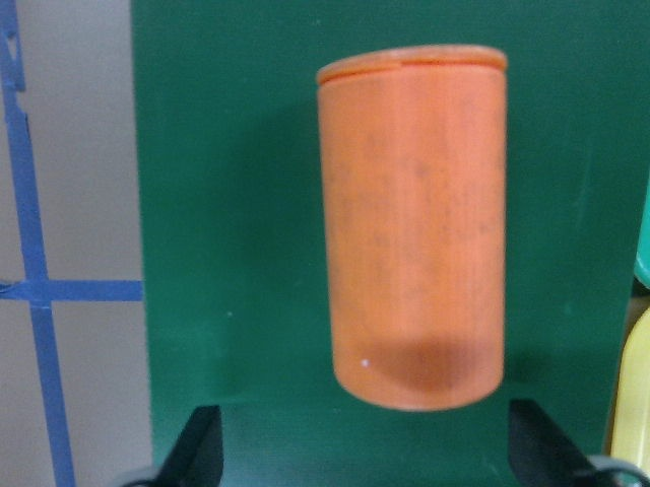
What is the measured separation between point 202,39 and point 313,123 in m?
0.038

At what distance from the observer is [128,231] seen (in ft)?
0.699

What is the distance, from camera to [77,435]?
0.767 feet

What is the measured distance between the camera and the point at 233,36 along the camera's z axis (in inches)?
5.08

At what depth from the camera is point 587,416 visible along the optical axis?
15.3cm

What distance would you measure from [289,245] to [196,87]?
0.052m

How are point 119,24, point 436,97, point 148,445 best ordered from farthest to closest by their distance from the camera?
point 148,445 → point 119,24 → point 436,97

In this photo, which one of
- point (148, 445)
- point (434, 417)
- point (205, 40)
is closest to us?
point (205, 40)

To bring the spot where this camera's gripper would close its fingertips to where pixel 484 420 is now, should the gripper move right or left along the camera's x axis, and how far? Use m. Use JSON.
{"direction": "right", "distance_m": 0.039}

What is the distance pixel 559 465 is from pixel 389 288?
5.8 centimetres

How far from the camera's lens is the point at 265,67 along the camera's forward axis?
0.131m

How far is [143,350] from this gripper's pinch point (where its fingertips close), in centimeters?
11.8

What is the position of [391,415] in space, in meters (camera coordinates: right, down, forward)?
(0.021, 0.055, 0.152)

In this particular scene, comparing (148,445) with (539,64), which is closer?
(539,64)

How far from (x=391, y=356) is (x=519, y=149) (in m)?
0.070

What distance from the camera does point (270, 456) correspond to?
0.509ft

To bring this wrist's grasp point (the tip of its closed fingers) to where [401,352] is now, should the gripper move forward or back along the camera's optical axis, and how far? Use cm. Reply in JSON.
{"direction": "back", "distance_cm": 4.1}

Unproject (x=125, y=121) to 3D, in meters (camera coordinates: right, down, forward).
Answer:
(-0.087, -0.053, 0.203)

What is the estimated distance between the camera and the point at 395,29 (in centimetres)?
12.9

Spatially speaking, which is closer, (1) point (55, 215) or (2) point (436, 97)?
(2) point (436, 97)

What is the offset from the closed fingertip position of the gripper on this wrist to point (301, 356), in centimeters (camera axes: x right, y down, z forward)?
(-2.0, -2.2, -1.2)

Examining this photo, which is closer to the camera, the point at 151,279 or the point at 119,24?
the point at 151,279

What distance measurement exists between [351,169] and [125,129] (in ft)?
0.435

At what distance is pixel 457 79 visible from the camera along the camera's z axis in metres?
0.108

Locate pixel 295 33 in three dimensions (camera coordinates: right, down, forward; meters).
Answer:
(-0.009, -0.057, 0.129)

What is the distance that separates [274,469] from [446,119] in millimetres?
122

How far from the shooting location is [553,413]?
0.500ft
